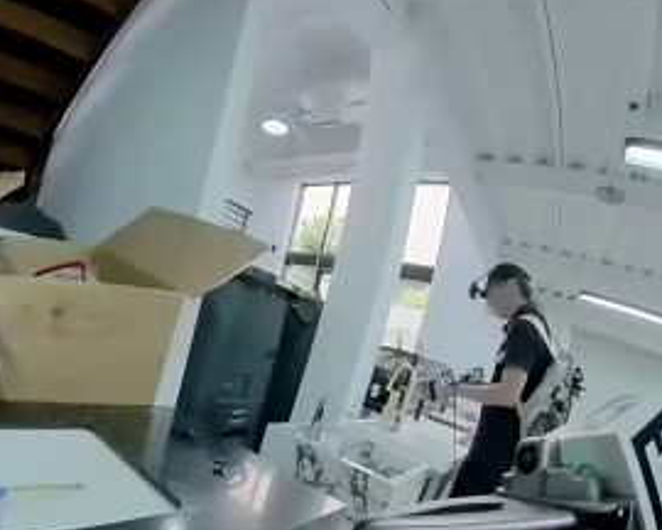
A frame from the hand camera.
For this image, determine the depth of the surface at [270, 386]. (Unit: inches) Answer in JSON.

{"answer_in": 66.8}

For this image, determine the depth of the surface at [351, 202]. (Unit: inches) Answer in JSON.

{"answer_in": 74.1}

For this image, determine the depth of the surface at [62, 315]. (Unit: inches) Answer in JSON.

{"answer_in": 21.1}

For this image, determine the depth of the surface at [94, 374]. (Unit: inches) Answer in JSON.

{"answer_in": 23.8}

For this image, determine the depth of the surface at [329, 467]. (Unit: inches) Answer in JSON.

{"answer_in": 40.0}

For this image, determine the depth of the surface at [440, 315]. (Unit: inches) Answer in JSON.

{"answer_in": 229.0}

